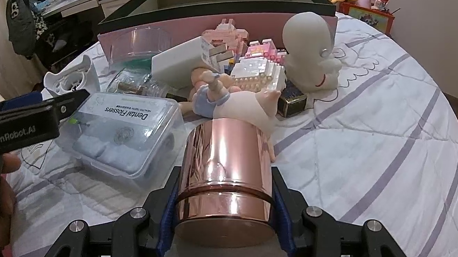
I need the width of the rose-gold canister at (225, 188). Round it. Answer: It measures about 4 cm.
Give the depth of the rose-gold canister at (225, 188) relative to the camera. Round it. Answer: The depth is 8 cm.
